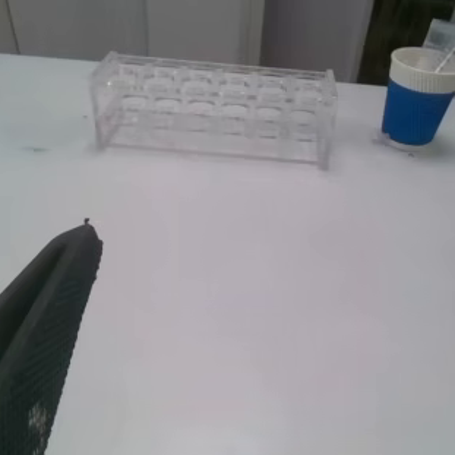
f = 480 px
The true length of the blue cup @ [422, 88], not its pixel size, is 10.0 centimeters.
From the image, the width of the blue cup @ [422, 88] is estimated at 6.3 centimeters.
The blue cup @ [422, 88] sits 47.2 centimeters from the camera.
